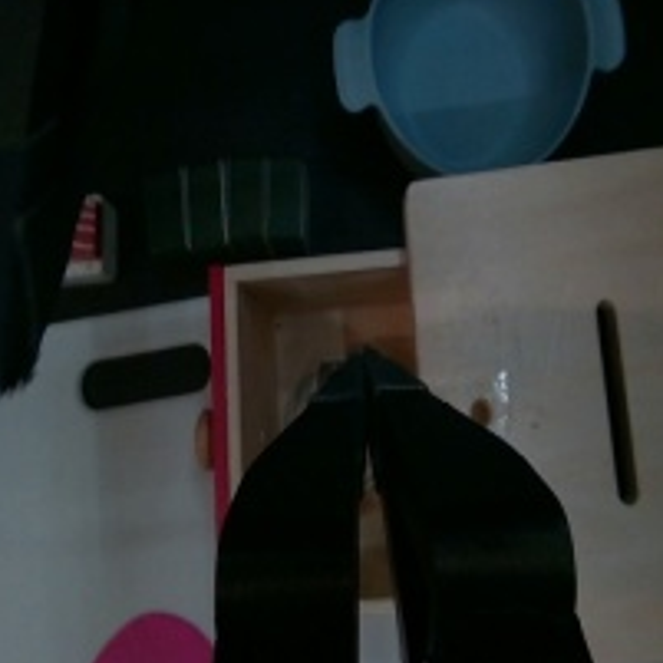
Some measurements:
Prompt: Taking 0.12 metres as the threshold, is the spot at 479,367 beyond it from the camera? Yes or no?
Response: Yes.

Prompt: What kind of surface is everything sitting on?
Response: A dark, nearly black surface

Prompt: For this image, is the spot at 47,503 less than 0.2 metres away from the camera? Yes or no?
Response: No.

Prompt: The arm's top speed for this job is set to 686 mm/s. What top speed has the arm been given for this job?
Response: 686 mm/s

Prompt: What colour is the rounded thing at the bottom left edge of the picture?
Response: It is bright pink.

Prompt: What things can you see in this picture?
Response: There is a two-handled bowl or pot, a wooden drawer or box, a pale wooden board with a slot, a white board with a dark slot, a dark striped object, a small red and white item, a pink rounded object and a black gripper.

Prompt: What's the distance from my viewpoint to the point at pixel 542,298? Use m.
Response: About 0.218 metres.

